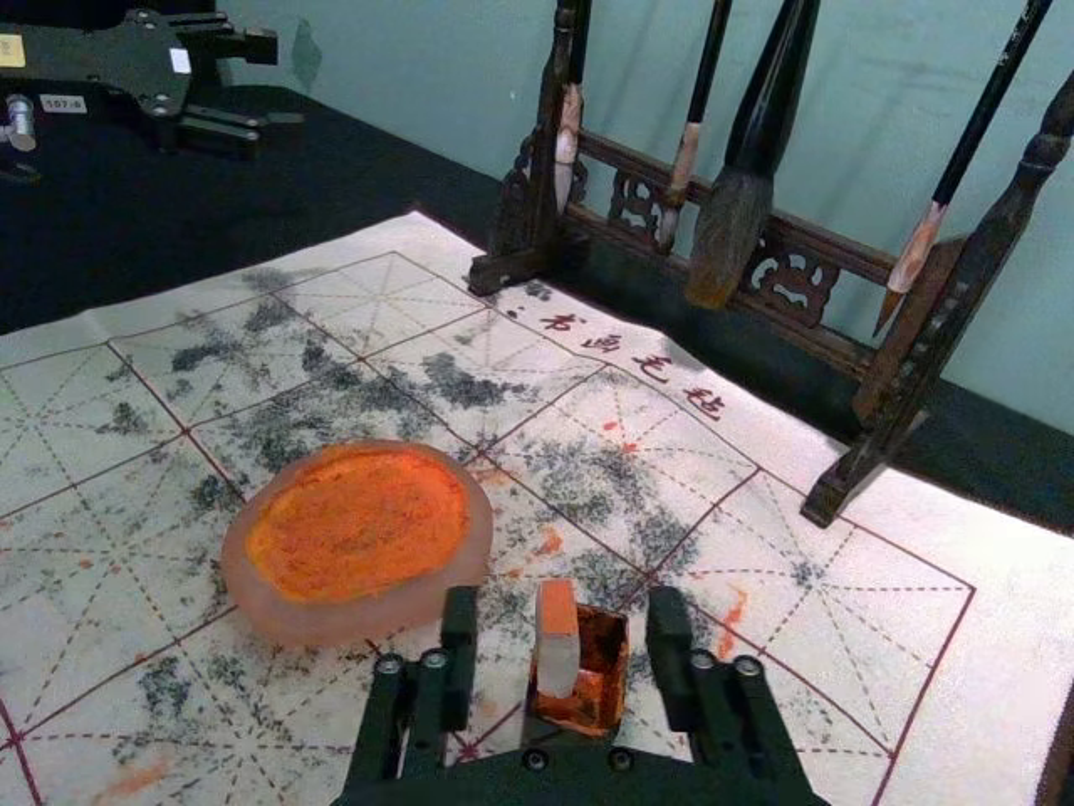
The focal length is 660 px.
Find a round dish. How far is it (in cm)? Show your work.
Position in the image: (301, 627)
Endpoints: (225, 577), (489, 506)
Apparent size = sqrt((489 - 225)^2 + (577 - 506)^2) = 273 px
Physical size ≈ 10.3 cm
Depth = focal length * physical size / apparent size = 660 * 10.3 / 273 = 24.9 cm
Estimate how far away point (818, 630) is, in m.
0.254
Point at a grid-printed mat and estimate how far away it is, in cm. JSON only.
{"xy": [900, 598], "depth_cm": 27.0}
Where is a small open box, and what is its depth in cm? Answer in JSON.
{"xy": [603, 690], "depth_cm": 20.9}
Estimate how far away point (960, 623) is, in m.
0.262
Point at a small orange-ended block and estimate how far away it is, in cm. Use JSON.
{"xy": [556, 640], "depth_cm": 14.7}
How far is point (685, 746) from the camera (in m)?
0.217
